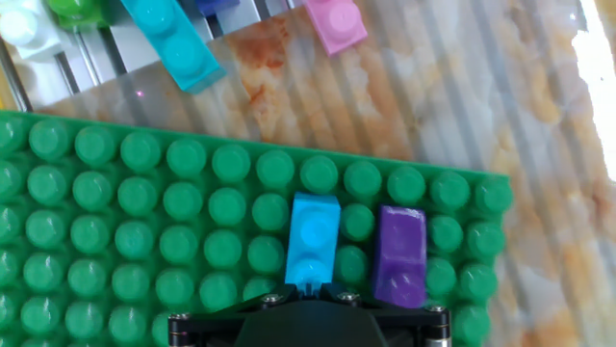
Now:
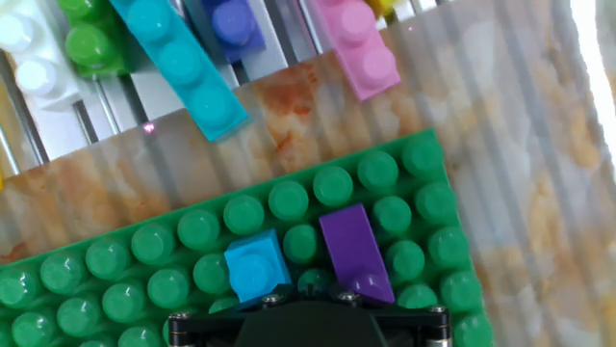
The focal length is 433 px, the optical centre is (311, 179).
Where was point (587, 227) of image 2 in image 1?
[547, 180]
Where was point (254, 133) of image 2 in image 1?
[228, 86]
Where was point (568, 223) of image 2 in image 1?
[528, 175]
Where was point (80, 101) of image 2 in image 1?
[62, 53]
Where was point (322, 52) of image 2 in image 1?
[294, 7]
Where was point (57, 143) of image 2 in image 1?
[40, 93]
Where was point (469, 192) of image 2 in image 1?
[433, 145]
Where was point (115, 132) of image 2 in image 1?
[95, 84]
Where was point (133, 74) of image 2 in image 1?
[112, 27]
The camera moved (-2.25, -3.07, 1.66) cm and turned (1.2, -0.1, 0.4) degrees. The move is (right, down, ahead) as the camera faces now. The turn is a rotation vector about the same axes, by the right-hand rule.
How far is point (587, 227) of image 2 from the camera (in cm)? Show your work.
In image 1: (547, 180)
Lens distortion: small
Without the rotation = (547, 180) rotated by (-1.2, 0.1, -0.4) degrees = (548, 187)
Disparity in y = 187 - 227 = -40 px
Pixels from centre = 187 - 179 = 8 px
Depth = (focal length * move down - pixels from centre * move ahead) / disparity = (433 * (-3.07) - 8 * 1.66) / (-40) = (-1329.31 - 13.28) / (-40) = -1342.59 / (-40) = 33.6 cm
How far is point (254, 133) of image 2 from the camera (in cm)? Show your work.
In image 1: (228, 86)
Lens distortion: small
Without the rotation = (228, 86) rotated by (-1.2, 0.1, -0.4) degrees = (229, 96)
Disparity in y = 96 - 133 = -37 px
Pixels from centre = 96 - 179 = -83 px
Depth = (focal length * move down - pixels from centre * move ahead) / disparity = (433 * (-3.07) - (-83) * 1.66) / (-37) = (-1329.31 - (-137.78)) / (-37) = -1191.53 / (-37) = 32.2 cm
